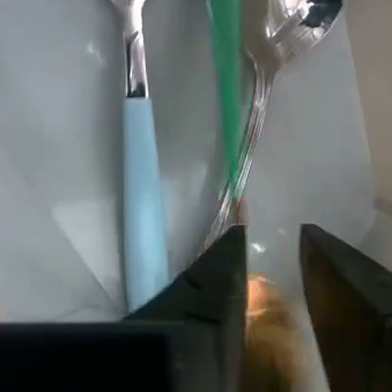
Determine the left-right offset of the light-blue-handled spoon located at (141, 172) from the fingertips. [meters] Something like 0.045 m left.
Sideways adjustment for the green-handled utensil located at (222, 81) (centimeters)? It comes to 1.9 cm left.
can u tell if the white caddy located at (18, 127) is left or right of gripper Pretty sure it's left.
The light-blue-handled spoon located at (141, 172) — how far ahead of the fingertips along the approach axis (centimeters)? The light-blue-handled spoon located at (141, 172) is 2.1 cm ahead.
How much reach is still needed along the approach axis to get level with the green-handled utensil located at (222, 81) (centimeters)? About 4.0 cm.
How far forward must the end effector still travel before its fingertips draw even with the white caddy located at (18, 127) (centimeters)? It's 1.2 cm.
